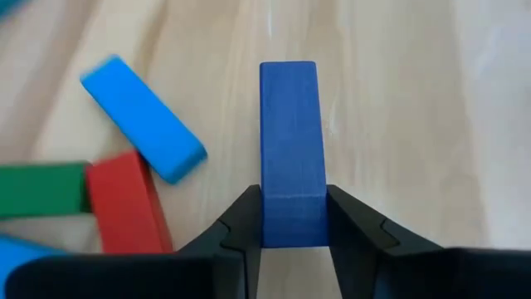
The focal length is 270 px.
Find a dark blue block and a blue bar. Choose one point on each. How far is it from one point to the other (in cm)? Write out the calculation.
Dark blue block: at (294, 181), depth: about 9.8 cm
Blue bar: at (168, 145), depth: about 12.8 cm
Offset in the image plane: about 5.8 cm
Depth offset = 12.8 - 9.8 = 3.0 cm
Distance = sqrt(offset in the image plane^2 + depth offset^2) = sqrt(5.8^2 + 3.0^2) = 6.5 cm
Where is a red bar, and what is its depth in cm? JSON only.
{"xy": [124, 198], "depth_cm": 12.0}
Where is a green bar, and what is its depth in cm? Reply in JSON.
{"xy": [43, 189], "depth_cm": 12.0}
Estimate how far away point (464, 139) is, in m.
0.146
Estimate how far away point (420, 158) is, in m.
0.142
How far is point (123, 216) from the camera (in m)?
0.117
